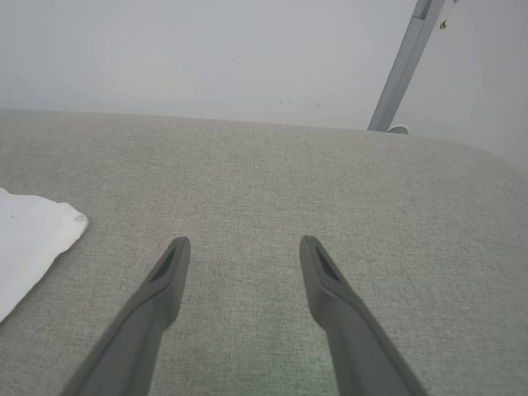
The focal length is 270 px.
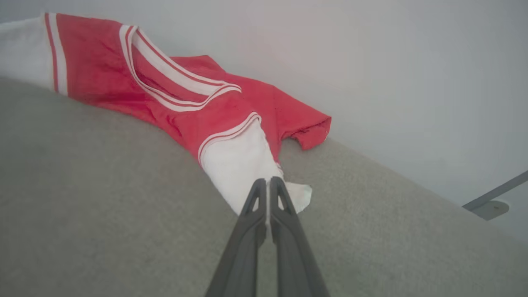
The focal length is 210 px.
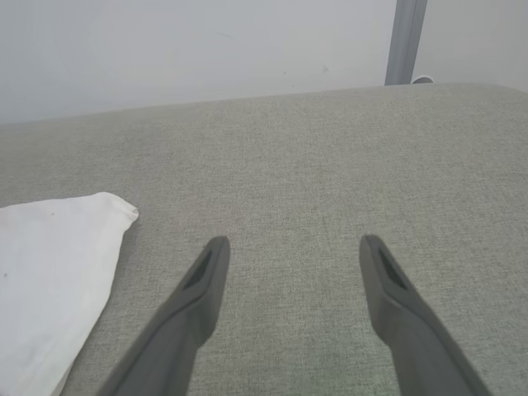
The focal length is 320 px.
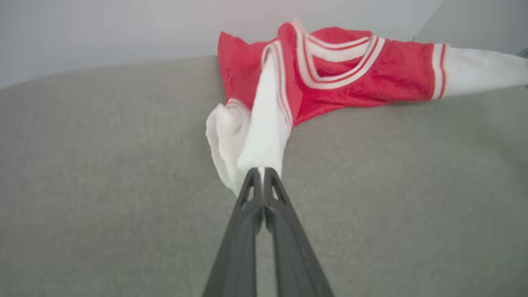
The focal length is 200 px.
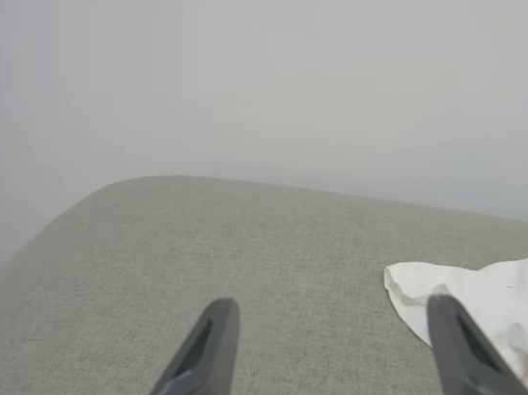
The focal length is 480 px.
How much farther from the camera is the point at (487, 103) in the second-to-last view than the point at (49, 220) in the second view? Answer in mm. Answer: 197 mm
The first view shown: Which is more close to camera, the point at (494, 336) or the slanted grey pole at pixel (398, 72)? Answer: The point at (494, 336)
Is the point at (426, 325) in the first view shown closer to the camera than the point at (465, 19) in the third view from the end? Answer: Yes
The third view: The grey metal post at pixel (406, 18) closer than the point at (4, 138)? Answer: No
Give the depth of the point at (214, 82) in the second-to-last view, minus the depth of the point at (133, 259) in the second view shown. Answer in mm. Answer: 131 mm
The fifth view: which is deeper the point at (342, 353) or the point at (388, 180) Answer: The point at (388, 180)
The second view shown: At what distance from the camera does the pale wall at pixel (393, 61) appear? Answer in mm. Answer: 333 mm
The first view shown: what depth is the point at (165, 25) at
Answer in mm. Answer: 395 mm
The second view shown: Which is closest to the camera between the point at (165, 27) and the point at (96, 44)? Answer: The point at (96, 44)
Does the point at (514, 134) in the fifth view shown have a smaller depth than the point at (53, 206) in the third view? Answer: No
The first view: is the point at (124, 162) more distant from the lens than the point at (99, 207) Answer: Yes
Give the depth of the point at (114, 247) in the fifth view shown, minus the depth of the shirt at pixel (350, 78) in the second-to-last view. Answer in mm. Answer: 117 mm
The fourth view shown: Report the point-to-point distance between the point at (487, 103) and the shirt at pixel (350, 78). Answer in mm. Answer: 354 mm
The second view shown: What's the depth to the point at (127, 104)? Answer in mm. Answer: 295 mm
